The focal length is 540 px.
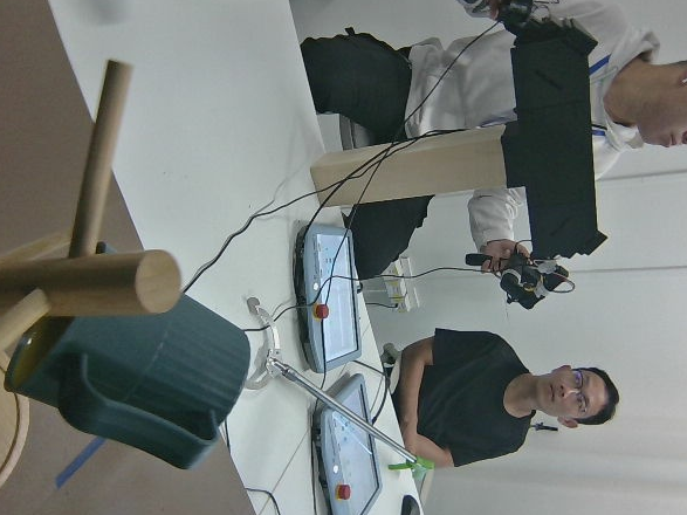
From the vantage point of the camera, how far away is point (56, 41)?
0.497 m

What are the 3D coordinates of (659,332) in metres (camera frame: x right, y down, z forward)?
(1.410, 0.337, 2.427)

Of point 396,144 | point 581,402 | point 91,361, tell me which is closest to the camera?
point 91,361

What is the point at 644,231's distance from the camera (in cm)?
226.8

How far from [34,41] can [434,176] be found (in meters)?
0.748

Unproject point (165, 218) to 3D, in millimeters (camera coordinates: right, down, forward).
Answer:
(-250, -55, 764)

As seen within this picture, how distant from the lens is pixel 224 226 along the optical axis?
0.882m

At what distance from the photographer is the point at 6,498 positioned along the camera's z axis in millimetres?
433

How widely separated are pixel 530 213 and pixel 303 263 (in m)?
0.447

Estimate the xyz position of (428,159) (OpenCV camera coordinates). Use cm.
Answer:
(16.6, -19.0, 106.0)

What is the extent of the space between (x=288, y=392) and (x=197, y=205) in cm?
40.7

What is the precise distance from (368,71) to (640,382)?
2.105 meters

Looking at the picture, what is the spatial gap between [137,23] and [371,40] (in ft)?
2.465

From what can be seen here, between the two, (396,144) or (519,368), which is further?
(519,368)

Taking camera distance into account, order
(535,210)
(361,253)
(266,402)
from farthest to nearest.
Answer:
(361,253), (535,210), (266,402)

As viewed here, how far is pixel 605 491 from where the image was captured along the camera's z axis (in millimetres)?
2507

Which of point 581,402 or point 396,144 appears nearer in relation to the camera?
point 396,144

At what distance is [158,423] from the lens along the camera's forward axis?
22.7 centimetres

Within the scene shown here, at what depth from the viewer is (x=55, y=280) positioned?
0.700 feet

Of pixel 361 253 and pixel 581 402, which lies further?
pixel 581 402

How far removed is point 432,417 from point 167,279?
184.2cm

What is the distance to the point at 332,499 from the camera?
1093 millimetres

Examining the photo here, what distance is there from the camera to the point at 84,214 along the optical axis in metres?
0.216
